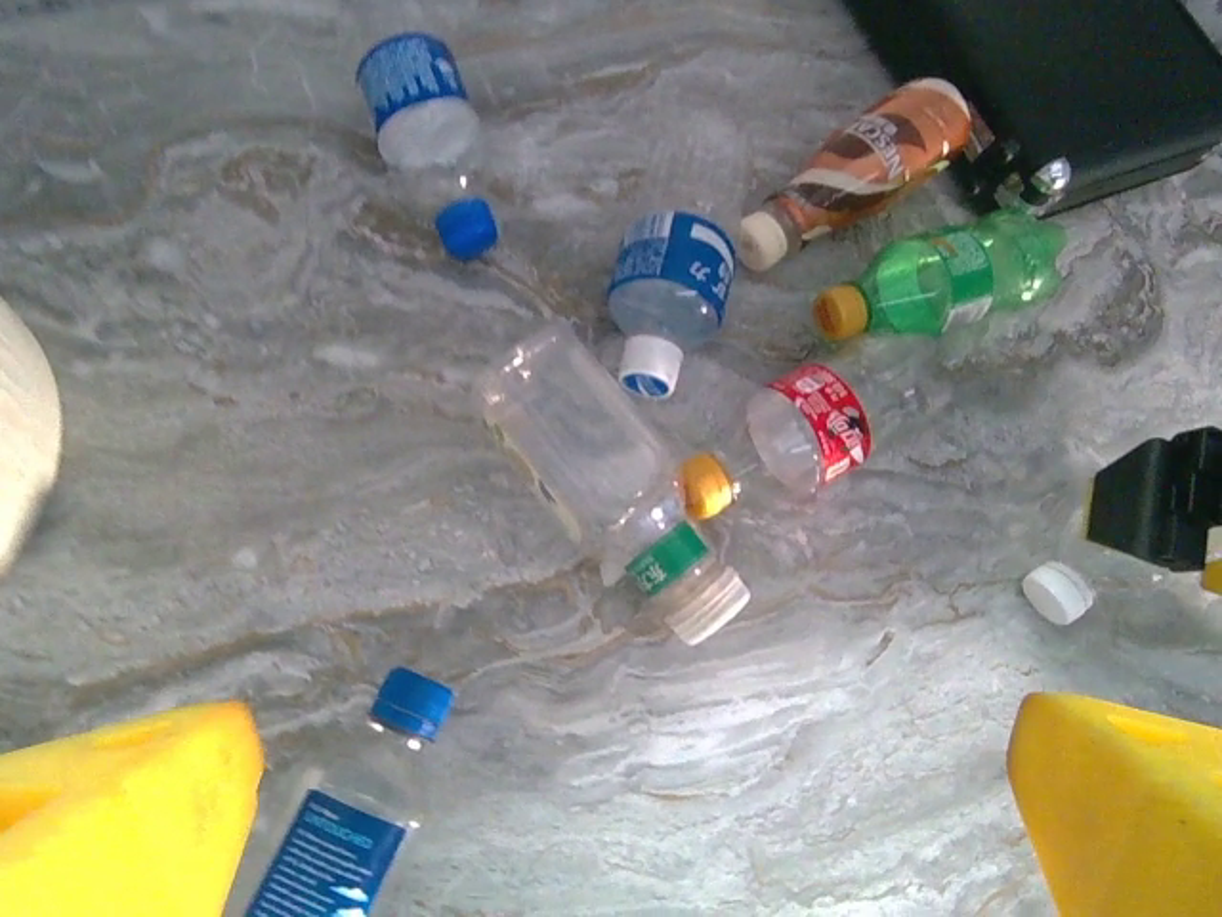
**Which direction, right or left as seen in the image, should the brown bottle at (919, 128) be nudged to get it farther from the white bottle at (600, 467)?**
Right.

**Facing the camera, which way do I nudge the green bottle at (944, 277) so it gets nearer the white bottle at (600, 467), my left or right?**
Right.

